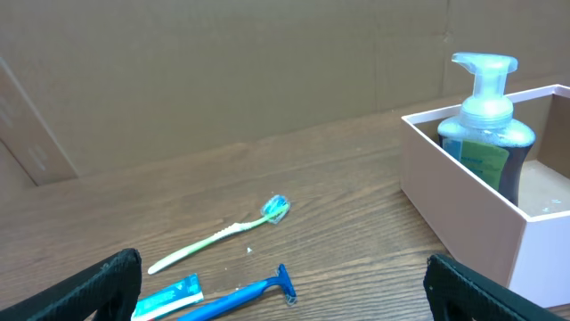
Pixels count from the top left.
(1) how far sideways is the green toothbrush from the tool tip
Solution: Around 1.3 centimetres to the left.
(2) How much more forward travel do the fingers need to be level with the green toothbrush?
Solution: 24.9 centimetres from the fingertips.
